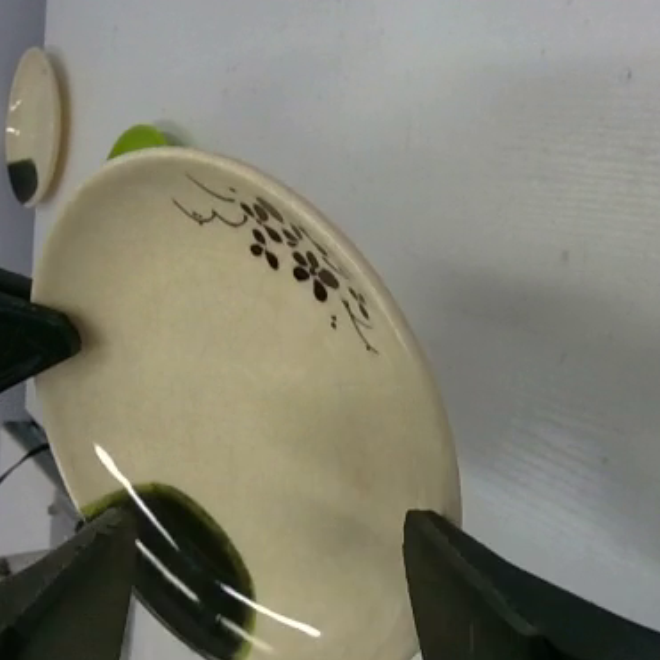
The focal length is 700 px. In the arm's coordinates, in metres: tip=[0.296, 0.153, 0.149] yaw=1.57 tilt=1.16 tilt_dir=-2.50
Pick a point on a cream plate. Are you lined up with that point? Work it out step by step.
Cream plate: pixel (248, 401)
Where the gripper would land, going straight down: (374, 514)
Offset right in the picture: about -0.036 m
Offset up in the picture: about 0.028 m
Picture right, in the arm's axes = (cos(yaw), sin(yaw)) = (cos(1.57), sin(1.57)) = (0.001, 1.000)
Picture up, in the arm's axes = (-sin(yaw), cos(yaw)) = (-1.000, 0.001)
Move = offset right * picture right + offset up * picture up = -0.036 * (0.001, 1.000) + 0.028 * (-1.000, 0.001) = (-0.028, -0.036) m
New position = tip + move = (0.296, 0.153) + (-0.028, -0.036) = (0.268, 0.117) m
Distance to move = sqrt((-0.028)^2 + (-0.036)^2) = 0.046 m
Lined up (within 0.02 m)? 0.046 >= 0.02, so no
